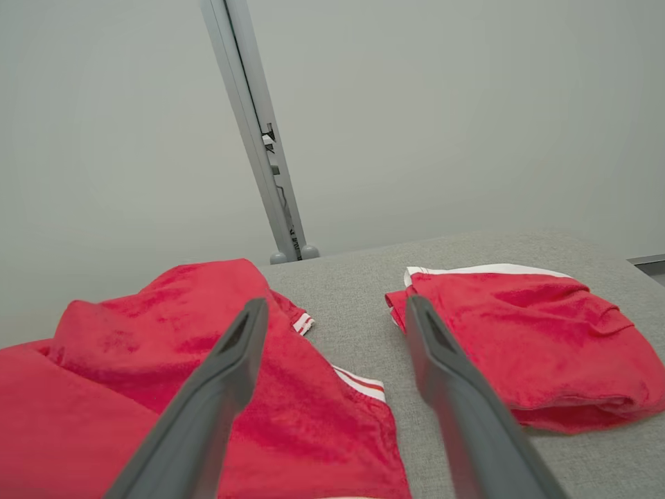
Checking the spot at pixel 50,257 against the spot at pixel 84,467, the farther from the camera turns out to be the spot at pixel 50,257.
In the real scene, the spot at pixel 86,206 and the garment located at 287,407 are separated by 690 millimeters, point to point.
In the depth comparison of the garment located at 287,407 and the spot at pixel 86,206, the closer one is the garment located at 287,407.
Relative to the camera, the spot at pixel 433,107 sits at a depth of 628 millimeters.
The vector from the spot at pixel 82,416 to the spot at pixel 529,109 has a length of 754 millimeters.
